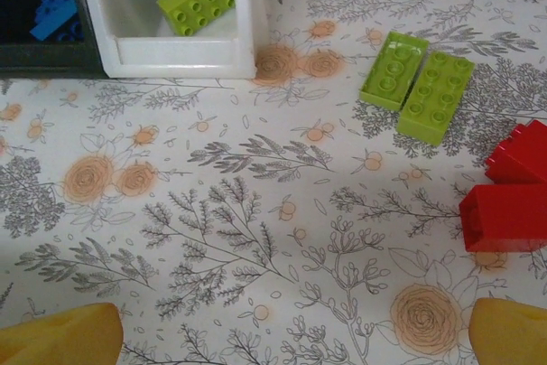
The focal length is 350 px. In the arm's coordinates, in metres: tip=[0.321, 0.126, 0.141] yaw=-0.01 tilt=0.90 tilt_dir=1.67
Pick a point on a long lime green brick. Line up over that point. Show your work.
Long lime green brick: at (392, 74)
Going straight down, the gripper lands at: (323, 340)
Gap right in the picture ≈ 0.061 m
Gap up in the picture ≈ 0.178 m
Picture right, in the arm's axes = (cos(yaw), sin(yaw)) = (cos(-0.01), sin(-0.01)) = (1.000, -0.010)
Picture up, in the arm's axes = (-sin(yaw), cos(yaw)) = (0.010, 1.000)
Move = gap right × picture right + gap up × picture up = 0.061 × (1.000, -0.010) + 0.178 × (0.010, 1.000) = (0.063, 0.177) m
Target = tip + move = (0.321, 0.126) + (0.063, 0.177) = (0.384, 0.303) m
Distance to move = √(0.063² + 0.177²) = 0.188 m
Lined up to begin with (within 0.02 m)? 0.188 ≥ 0.02, so no
